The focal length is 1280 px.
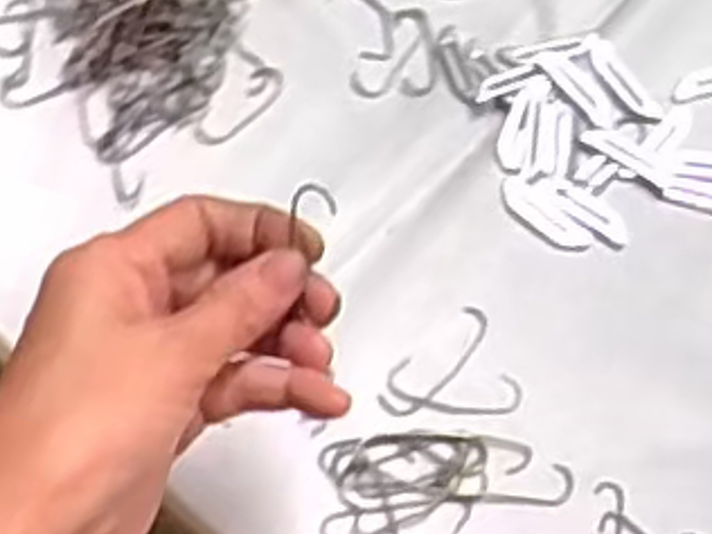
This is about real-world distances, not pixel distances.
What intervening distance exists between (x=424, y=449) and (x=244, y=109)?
0.163m

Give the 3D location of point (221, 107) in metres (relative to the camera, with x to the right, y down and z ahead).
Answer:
(-0.055, -0.066, 0.535)

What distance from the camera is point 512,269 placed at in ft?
1.657

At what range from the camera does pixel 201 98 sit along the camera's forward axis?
1.758ft

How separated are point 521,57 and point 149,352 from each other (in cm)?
25.8

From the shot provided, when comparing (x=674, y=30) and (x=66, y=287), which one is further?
(x=674, y=30)

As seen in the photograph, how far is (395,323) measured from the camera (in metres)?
0.496

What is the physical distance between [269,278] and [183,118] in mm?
175

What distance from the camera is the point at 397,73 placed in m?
0.543

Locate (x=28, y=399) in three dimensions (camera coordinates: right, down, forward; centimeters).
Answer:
(-8.5, 3.4, 33.5)

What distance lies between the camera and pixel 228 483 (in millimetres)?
469

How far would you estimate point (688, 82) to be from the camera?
0.538 meters

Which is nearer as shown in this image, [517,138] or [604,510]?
[604,510]

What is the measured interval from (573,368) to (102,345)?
212 millimetres

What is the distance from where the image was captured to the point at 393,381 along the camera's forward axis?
0.486 m

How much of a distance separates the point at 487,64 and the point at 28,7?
0.197 meters

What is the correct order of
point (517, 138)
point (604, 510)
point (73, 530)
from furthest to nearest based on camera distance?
point (517, 138)
point (604, 510)
point (73, 530)

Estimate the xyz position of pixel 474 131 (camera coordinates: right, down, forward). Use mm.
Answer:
(49, -56, 529)

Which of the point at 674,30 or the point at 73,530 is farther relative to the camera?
the point at 674,30

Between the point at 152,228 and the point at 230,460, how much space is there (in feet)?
0.413

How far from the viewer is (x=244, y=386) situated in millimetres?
381

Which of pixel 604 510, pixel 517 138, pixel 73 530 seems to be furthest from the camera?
pixel 517 138

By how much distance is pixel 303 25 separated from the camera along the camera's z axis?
1.810 ft
